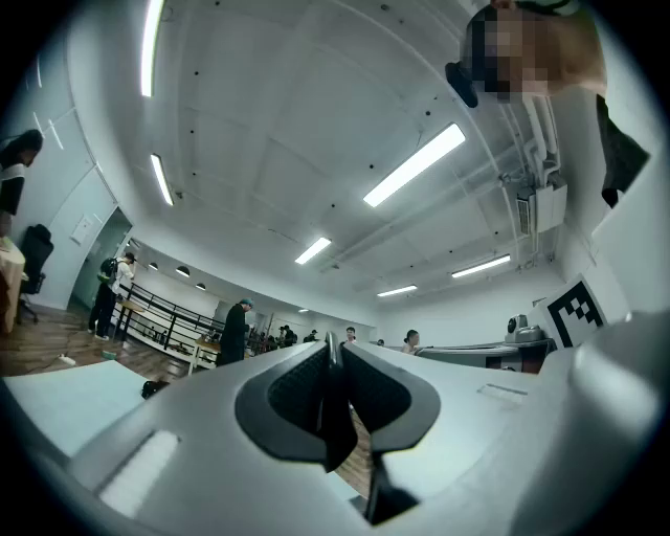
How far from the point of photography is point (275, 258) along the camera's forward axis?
4290mm

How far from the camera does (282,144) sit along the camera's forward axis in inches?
79.43

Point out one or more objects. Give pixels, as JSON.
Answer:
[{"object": "calculator", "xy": [335, 418]}]

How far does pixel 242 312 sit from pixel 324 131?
9.799ft

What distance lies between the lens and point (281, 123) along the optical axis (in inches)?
67.87

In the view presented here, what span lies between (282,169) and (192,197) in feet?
8.75

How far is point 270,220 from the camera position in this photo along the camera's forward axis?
3.52 m

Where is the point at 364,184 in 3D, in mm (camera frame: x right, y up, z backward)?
(513, 1295, -2394)

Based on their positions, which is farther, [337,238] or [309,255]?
[337,238]

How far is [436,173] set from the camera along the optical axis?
73.87 inches

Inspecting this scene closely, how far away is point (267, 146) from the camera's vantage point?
2.04 m

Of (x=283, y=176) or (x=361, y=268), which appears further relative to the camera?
(x=361, y=268)

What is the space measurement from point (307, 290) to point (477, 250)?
451.7 cm

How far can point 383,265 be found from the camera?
4.19 metres

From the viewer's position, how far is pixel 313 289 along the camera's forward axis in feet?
15.46

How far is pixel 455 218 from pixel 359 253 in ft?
7.27

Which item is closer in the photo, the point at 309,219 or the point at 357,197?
the point at 357,197

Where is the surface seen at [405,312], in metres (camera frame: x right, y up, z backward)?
(2.452, -1.649, -4.967)
